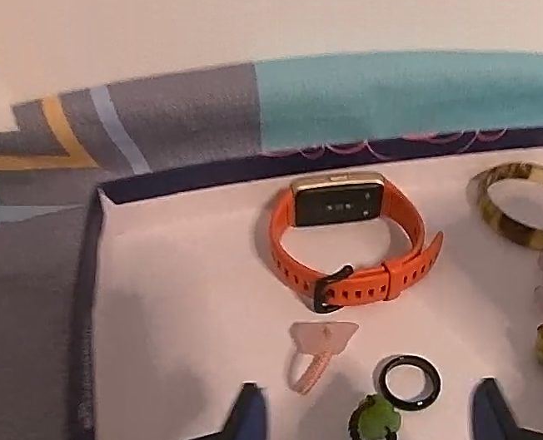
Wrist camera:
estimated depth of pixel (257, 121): 28.9 centimetres.
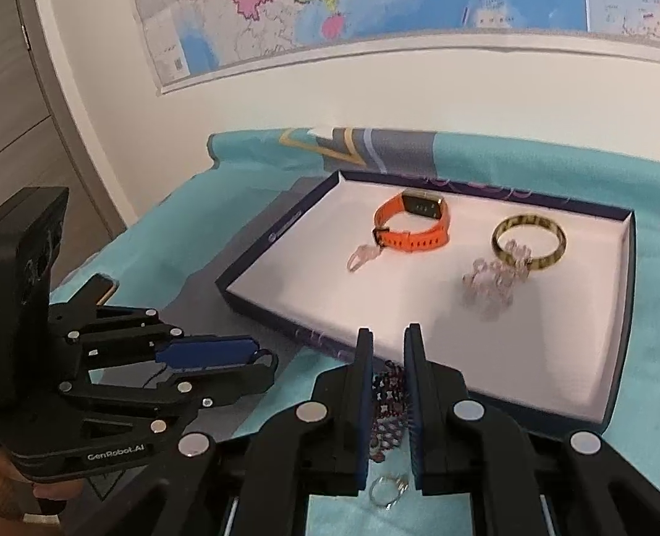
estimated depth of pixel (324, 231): 37.0 centimetres.
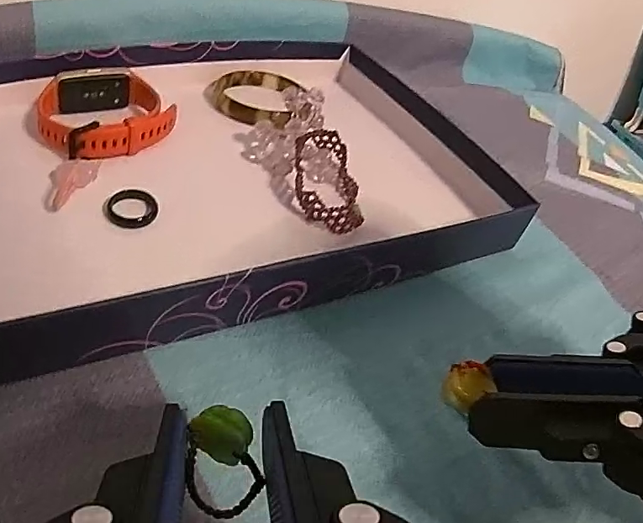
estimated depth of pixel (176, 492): 8.6 centimetres.
